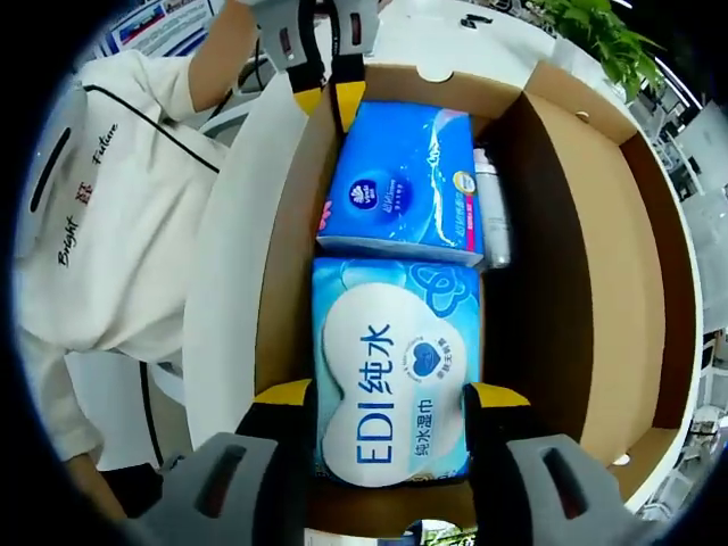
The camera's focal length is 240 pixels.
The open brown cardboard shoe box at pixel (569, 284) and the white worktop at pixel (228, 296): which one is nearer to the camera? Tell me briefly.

Looks like the open brown cardboard shoe box.

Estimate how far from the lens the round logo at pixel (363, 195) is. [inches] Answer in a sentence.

The depth is 5.2 in.

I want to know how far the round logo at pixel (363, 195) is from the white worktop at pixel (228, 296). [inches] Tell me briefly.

~5.7 in

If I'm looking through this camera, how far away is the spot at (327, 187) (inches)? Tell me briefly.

Estimated at 5.8 in.

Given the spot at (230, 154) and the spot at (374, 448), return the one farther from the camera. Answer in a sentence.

I'd go with the spot at (230, 154).

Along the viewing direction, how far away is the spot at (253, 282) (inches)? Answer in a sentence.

The depth is 7.1 in.

